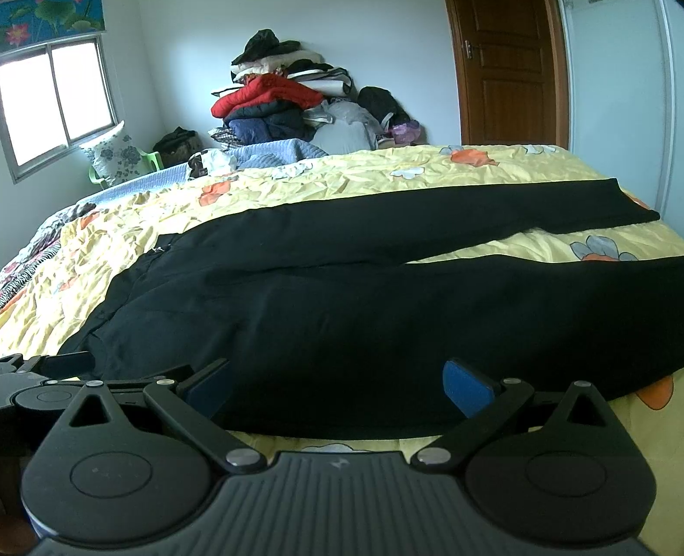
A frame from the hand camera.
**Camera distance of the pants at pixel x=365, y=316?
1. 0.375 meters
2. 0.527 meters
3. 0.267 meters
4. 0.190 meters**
3. 0.267 meters

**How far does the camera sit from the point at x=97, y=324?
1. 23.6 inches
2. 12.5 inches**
2. 12.5 inches

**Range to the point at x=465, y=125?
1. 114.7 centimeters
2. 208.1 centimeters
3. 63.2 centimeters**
2. 208.1 centimeters

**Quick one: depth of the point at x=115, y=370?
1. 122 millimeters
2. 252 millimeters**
2. 252 millimeters

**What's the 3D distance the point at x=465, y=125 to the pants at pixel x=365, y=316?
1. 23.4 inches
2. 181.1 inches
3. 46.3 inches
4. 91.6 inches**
4. 91.6 inches

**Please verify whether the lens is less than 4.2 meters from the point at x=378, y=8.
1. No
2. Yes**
2. Yes

